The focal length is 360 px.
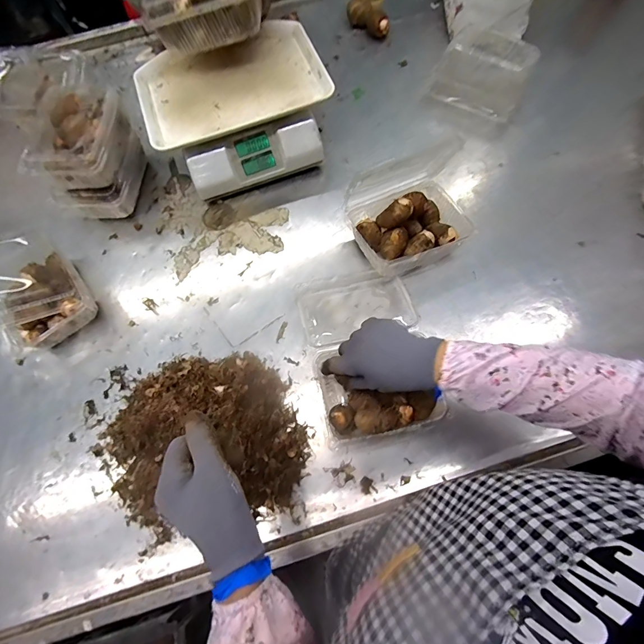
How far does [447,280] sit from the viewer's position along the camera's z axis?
1.890 feet

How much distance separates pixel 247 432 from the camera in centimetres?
48.0

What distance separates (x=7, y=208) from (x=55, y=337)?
30.4 cm

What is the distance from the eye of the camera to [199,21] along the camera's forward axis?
50.6 cm

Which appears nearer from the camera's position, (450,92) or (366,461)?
(366,461)

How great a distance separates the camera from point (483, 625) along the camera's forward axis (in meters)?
0.185

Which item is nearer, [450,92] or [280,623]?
[280,623]

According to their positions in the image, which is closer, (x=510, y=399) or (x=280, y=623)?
(x=280, y=623)

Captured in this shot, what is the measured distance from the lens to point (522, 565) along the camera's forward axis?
20.3 cm

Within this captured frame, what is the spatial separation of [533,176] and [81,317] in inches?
31.35

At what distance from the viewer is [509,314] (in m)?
0.563

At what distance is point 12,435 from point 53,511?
0.133 m

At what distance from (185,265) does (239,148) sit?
8.47 inches

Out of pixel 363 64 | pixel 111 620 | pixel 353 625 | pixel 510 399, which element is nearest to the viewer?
pixel 353 625

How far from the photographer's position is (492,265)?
590 millimetres

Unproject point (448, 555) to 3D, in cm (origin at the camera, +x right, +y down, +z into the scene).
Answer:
(8.4, 15.6, 23.8)

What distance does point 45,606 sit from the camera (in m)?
0.444

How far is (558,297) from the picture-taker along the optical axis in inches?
22.64

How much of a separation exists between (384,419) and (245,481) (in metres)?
0.201

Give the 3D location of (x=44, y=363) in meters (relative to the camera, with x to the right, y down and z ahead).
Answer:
(-0.438, 0.066, 0.562)

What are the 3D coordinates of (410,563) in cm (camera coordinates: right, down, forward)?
(6.4, 17.4, 25.7)

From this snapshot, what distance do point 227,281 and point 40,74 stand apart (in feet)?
1.714

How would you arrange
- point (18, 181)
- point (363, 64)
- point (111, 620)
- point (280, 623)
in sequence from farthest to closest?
point (363, 64), point (18, 181), point (111, 620), point (280, 623)
